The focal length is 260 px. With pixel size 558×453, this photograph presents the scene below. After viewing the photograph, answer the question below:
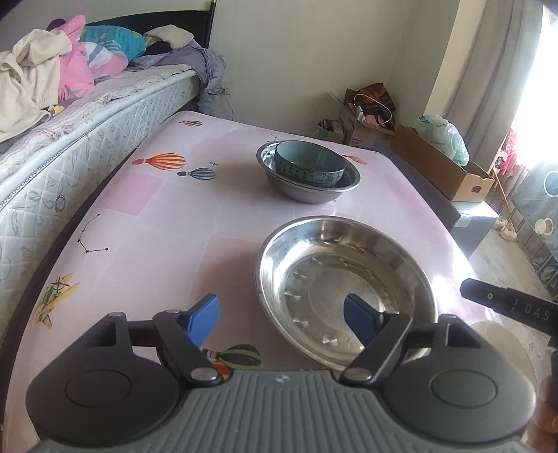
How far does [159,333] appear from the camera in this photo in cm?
7.8

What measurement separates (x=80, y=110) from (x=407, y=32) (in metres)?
1.95

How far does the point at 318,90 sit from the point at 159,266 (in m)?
1.83

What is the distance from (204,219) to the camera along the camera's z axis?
0.32m

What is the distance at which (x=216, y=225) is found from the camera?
319 millimetres

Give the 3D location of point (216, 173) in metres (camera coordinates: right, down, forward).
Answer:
(-0.107, -0.108, 0.413)

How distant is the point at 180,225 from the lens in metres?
0.30

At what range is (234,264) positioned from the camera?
0.28 metres

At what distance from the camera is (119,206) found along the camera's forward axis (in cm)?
30.0

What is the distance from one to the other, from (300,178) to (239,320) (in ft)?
0.72

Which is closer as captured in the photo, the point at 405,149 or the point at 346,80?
the point at 405,149

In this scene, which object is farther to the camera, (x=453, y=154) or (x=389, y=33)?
(x=389, y=33)

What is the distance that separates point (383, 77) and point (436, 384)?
2.06 metres

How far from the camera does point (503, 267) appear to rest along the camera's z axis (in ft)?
4.22

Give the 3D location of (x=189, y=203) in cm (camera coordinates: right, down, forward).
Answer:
(-12.5, -4.7, 33.9)

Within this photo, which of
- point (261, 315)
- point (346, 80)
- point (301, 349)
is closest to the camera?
point (301, 349)

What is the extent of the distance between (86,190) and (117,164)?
0.20 metres

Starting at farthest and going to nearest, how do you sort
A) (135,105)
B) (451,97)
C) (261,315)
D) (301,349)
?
(451,97) → (135,105) → (261,315) → (301,349)

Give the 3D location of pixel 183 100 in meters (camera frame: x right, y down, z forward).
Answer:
(-0.553, -0.784, 1.256)

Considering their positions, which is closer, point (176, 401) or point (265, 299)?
point (176, 401)

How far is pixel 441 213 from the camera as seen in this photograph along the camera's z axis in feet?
2.52

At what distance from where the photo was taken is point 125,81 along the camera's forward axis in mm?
768

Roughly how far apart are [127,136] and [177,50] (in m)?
0.92
